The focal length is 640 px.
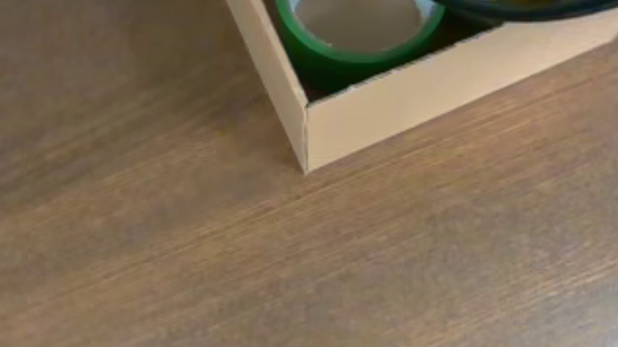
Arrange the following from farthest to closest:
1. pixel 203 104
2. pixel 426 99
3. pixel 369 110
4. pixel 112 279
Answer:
pixel 203 104
pixel 112 279
pixel 426 99
pixel 369 110

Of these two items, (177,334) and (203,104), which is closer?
(177,334)

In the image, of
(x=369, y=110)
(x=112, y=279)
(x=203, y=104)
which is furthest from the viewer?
(x=203, y=104)

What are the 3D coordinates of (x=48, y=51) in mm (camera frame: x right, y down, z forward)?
(-158, -73, 387)

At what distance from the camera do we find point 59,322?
0.344 metres

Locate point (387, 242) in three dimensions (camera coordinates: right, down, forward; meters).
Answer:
(0.043, 0.039, 0.354)

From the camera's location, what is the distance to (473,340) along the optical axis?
339 millimetres

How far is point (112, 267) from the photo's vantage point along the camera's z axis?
1.155 ft

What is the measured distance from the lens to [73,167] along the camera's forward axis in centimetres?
36.8

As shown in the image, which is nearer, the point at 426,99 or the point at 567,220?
the point at 426,99

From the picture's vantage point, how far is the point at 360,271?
35.0 centimetres

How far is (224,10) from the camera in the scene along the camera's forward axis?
39.2 cm

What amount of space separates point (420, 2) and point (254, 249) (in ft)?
0.555

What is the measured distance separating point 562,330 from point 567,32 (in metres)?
0.154

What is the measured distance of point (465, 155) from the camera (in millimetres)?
366

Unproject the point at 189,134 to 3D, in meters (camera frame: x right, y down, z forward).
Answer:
(-0.070, -0.022, 0.372)

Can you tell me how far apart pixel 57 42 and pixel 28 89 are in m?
0.034

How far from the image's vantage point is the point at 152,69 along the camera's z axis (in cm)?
38.3

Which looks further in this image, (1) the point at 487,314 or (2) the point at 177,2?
(2) the point at 177,2

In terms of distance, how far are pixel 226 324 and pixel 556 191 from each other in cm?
19.7

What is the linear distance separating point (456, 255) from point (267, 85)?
0.143 meters

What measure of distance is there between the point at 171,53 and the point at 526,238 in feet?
0.755

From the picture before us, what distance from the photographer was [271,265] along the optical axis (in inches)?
13.83
